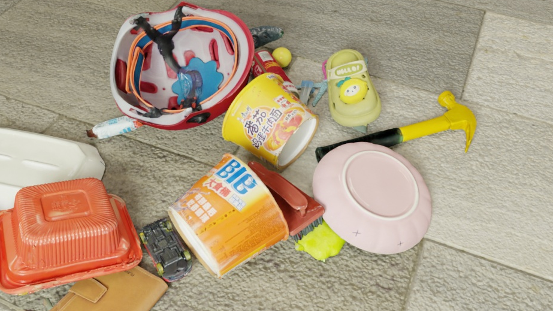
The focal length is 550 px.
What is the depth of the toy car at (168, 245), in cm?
78.4
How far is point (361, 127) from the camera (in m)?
1.021
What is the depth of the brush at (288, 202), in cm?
81.7
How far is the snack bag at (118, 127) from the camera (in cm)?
96.5
